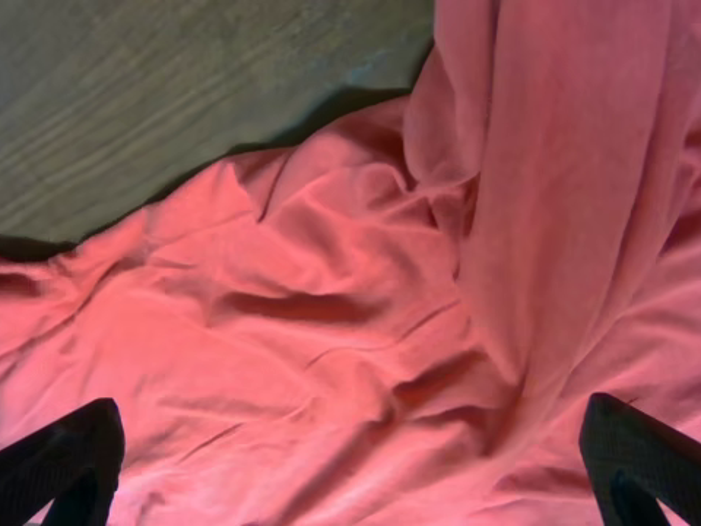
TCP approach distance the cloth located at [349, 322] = 153 millimeters
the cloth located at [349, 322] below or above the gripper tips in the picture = above
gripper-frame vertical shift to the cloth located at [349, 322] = down: 69 millimeters
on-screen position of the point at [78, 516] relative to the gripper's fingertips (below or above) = below
